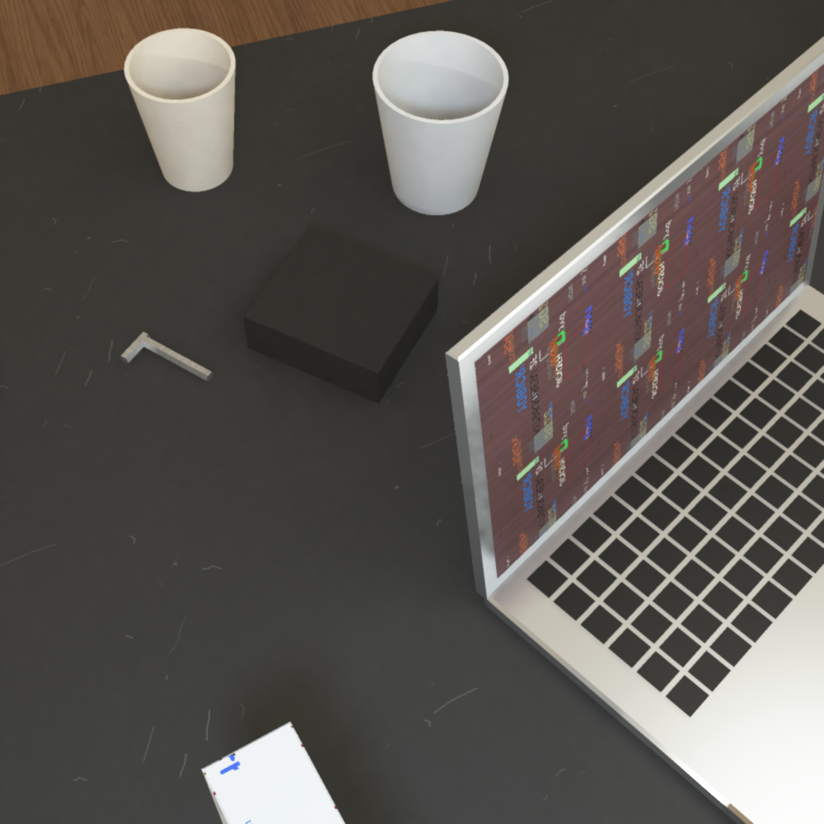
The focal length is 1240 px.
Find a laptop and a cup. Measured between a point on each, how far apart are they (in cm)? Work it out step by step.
Laptop: at (673, 458), depth ~ 71.9 cm
Cup: at (438, 91), depth ~ 83.0 cm
Gap across the image ~ 27.6 cm
Depth gap = 83.0 - 71.9 = 11.1 cm
Straight-line distance = sqrt(gap across the image**2 + depth gap**2) = sqrt(27.6**2 + 11.1**2) = 29.7 cm
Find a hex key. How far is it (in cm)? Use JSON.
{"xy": [165, 353], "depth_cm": 76.3}
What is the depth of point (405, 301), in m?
0.754
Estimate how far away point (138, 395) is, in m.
0.753
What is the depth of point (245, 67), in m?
0.917
